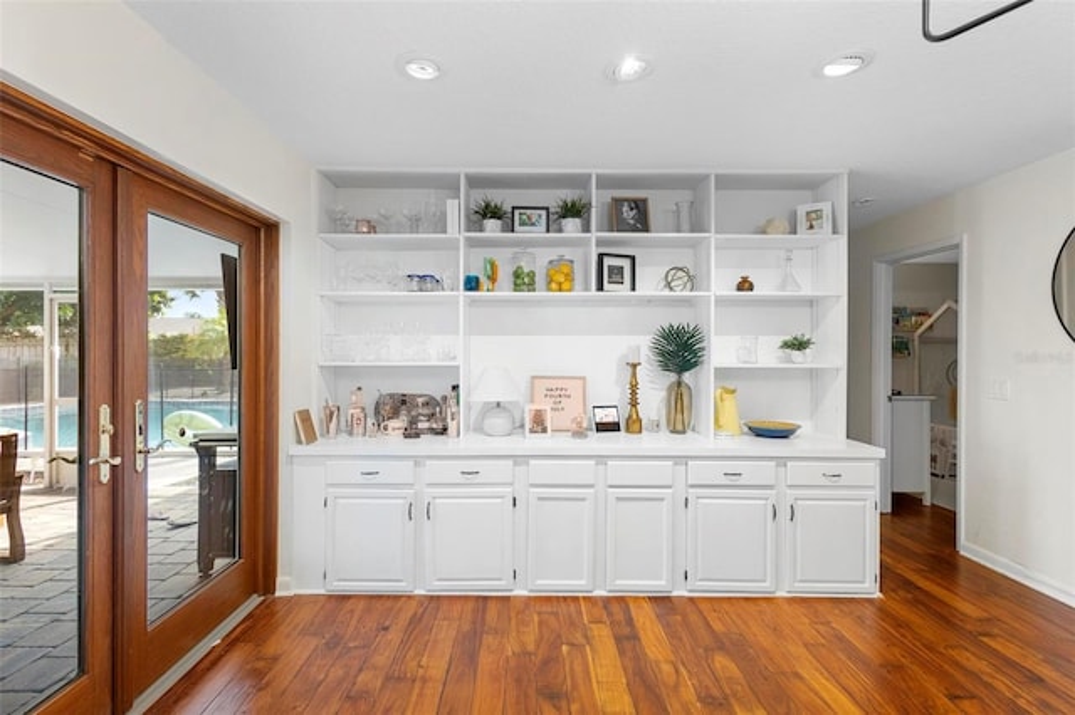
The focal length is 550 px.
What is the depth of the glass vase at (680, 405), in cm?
345.9
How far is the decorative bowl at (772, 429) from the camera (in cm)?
329.7
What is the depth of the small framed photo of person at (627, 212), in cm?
343.8
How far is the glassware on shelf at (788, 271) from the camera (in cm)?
349.0
